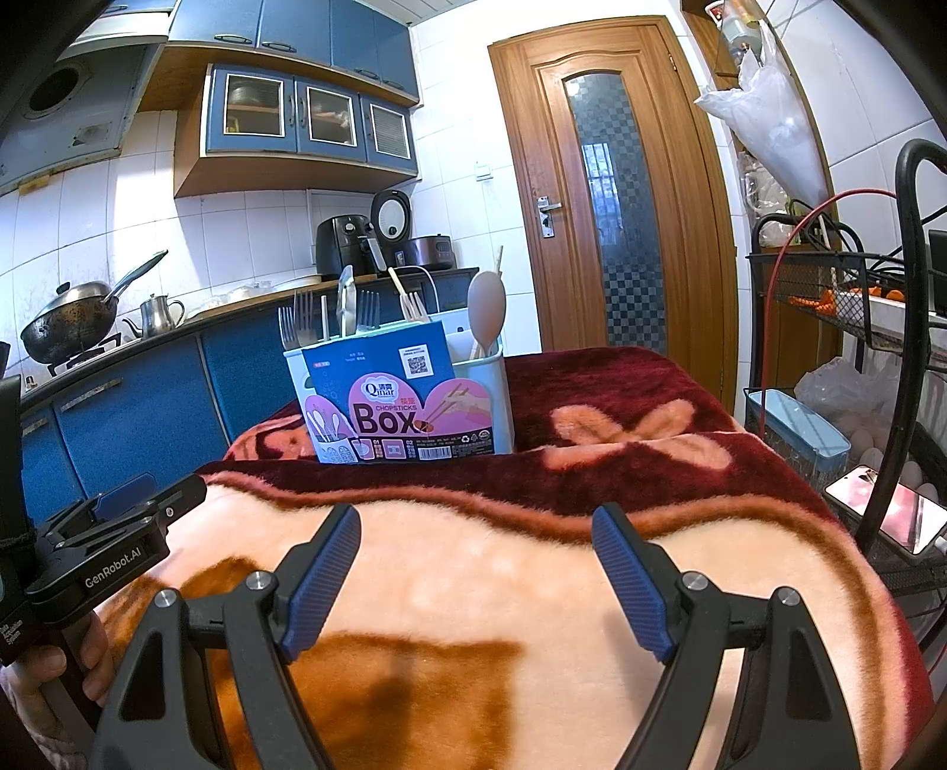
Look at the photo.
[request] How wide is the spoon at (485, 295), so I know how far to open the claw, in cm? Leave out the unit.
[reply] 2.5
[request] I want to know how far the spoon at (485, 295) is from the camera. [cm] Leave out the unit.
[reply] 22.9
